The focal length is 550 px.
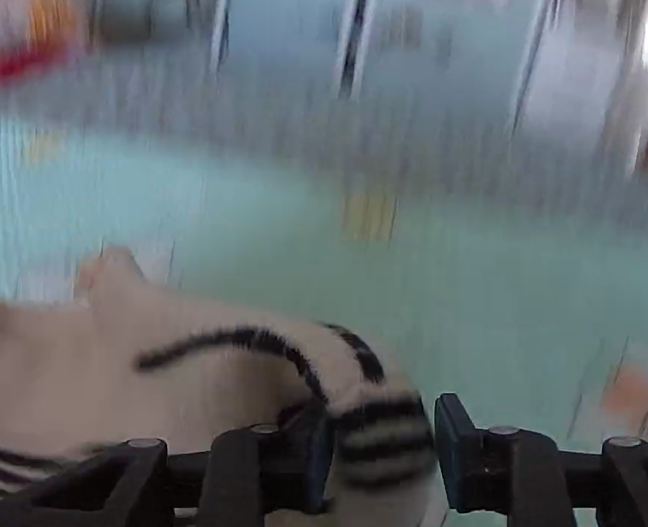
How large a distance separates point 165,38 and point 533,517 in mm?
2687

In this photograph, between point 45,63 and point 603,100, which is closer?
point 45,63

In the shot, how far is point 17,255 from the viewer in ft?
1.92

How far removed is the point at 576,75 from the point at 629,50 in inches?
10.48

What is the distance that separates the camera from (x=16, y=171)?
78.4 centimetres

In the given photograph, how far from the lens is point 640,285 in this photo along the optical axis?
0.70 meters

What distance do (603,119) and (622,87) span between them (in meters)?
0.17

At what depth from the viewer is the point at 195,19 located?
7.606 ft

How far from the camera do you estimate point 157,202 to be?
0.74 meters

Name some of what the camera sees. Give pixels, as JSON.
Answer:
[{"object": "sweater", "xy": [41, 354]}]

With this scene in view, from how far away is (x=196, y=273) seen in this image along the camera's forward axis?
606mm

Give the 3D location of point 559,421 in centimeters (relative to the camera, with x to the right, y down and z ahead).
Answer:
(21.3, 14.5, 45.6)

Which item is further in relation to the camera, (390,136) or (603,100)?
(603,100)

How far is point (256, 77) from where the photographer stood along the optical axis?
4.895ft

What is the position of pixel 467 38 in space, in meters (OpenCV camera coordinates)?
(0.576, -0.945, 2.109)

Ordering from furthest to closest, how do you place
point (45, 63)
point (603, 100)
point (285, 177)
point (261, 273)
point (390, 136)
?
point (603, 100), point (45, 63), point (390, 136), point (285, 177), point (261, 273)

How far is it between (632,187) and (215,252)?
955 mm

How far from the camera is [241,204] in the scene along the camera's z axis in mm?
770
